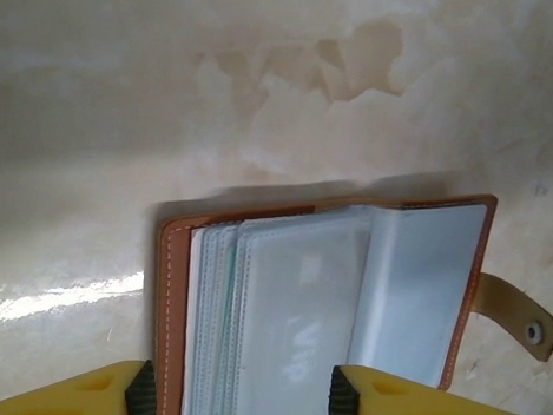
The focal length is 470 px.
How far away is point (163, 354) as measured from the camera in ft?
0.467

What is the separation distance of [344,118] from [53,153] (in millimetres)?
98

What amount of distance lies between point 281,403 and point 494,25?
17.6 centimetres

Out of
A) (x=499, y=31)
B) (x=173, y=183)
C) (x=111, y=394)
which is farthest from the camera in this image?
(x=499, y=31)

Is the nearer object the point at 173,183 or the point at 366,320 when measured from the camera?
the point at 173,183

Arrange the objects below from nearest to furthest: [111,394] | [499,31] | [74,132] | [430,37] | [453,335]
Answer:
1. [111,394]
2. [74,132]
3. [430,37]
4. [499,31]
5. [453,335]

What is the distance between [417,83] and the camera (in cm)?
18.3

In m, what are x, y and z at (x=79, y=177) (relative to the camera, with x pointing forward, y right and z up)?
(0.118, -0.052, 0.008)

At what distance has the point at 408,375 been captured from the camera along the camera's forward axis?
22.0cm

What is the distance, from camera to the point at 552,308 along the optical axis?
1.082 feet

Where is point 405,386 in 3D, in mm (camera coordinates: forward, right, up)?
(81, 22, -31)

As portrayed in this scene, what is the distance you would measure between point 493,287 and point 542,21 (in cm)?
12.4

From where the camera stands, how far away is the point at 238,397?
0.525 feet

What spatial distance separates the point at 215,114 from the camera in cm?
13.7

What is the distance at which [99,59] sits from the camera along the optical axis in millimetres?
113

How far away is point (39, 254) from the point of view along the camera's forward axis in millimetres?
118

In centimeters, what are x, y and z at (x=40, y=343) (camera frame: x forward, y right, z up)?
(12.4, -6.6, -3.8)

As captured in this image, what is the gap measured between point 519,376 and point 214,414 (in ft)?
0.864

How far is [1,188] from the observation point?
0.354 feet

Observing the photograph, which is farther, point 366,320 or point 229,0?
point 366,320

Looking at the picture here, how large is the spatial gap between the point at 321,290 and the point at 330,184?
0.039 m

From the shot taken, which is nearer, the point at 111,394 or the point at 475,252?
the point at 111,394

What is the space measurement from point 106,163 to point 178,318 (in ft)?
0.173
